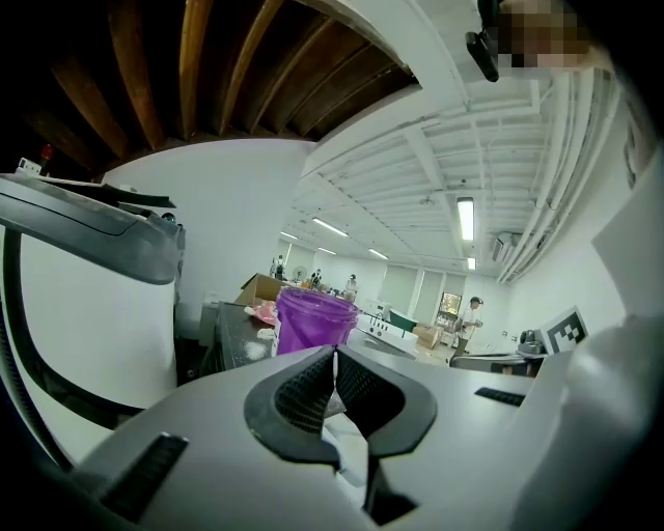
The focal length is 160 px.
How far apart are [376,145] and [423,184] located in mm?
875

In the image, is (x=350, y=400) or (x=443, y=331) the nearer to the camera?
(x=350, y=400)

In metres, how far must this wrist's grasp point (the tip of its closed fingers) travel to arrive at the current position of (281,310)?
0.173

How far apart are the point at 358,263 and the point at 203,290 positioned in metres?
4.578

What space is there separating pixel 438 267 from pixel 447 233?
1639mm

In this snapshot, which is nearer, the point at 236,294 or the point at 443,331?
the point at 236,294

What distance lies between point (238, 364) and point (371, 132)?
173.5 cm

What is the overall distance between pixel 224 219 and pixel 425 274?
5.054 metres

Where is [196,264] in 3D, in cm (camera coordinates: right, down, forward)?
(-113.2, -2.5, 107.4)

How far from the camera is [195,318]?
110.4 cm

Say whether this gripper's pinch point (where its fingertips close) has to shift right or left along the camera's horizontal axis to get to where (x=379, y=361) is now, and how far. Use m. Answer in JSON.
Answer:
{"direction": "right", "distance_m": 0.019}

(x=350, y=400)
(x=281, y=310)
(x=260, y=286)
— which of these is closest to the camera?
(x=350, y=400)

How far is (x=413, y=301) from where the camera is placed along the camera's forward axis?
168.95 inches

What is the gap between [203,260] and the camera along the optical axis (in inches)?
43.87

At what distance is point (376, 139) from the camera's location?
3.853 ft

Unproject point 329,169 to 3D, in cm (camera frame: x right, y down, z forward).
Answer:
(-3.3, -151.4, 216.9)

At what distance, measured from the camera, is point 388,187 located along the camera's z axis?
2.202 metres

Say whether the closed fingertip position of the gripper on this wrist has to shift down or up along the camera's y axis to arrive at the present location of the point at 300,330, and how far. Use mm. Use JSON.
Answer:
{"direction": "down", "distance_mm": 46}

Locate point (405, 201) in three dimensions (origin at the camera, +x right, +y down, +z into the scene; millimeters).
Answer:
(1250, -1128, 2399)

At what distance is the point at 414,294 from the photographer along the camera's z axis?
432.6 cm

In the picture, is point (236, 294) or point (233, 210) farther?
point (236, 294)

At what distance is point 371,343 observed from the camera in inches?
21.97

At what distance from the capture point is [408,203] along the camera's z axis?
2.419m

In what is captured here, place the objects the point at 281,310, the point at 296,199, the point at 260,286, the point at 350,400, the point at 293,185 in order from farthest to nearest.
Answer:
the point at 296,199 → the point at 293,185 → the point at 260,286 → the point at 281,310 → the point at 350,400

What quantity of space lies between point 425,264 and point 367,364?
5055 mm

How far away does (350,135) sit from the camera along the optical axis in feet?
3.990

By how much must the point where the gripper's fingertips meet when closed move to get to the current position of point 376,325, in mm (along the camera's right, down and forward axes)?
(885, 1099, 2860)
